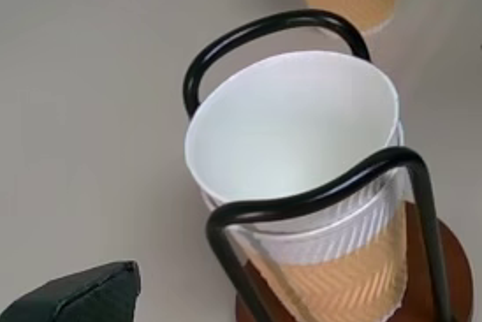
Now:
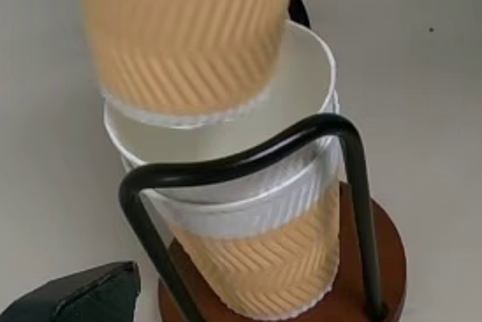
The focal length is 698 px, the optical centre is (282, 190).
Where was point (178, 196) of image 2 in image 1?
[258, 228]
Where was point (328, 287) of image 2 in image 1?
[398, 304]
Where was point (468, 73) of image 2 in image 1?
out of view
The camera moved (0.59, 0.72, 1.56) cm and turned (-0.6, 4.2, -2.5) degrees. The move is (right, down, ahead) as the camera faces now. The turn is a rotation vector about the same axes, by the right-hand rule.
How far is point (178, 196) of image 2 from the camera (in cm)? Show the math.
Match in image 1: (258, 228)
Lens distortion: small
Corrected for the turn = (258, 228) rotated by (0.6, -4.2, 2.5) degrees = (205, 219)
Shift in x = 205 - 178 = 27 px
Pixels from centre = 205 - 282 = -77 px
Depth = (focal length * move right - pixels from centre * move ahead) / shift = (698 * 0.59 - (-77) * 1.56) / 27 = (411.82 - (-120.12)) / 27 = 531.94 / 27 = 19.7 cm
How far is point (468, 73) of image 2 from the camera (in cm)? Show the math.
Match in image 1: out of view, so can't triangulate
Depth by eye: about 34.3 cm
